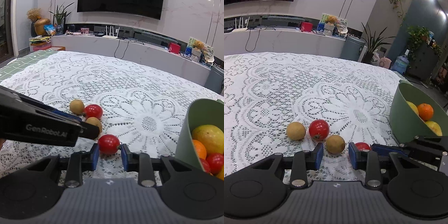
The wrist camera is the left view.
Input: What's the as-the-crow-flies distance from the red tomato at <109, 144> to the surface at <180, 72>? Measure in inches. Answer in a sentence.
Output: The segment joining the red tomato at <109, 144> and the surface at <180, 72> has a length of 65.1 in.
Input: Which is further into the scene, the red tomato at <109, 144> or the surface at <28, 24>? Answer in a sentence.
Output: Of the red tomato at <109, 144> and the surface at <28, 24>, the one sitting further away is the surface at <28, 24>.
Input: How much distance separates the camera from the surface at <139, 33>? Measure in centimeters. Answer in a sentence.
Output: The z-distance from the camera to the surface at <139, 33> is 157.3 cm.
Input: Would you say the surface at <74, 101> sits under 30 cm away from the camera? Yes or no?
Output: yes
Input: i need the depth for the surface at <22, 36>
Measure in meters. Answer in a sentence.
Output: In camera coordinates, the surface at <22, 36> has a depth of 1.834 m.
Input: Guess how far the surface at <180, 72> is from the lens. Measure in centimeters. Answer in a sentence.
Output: Looking through the camera, the surface at <180, 72> is about 142.8 cm away.
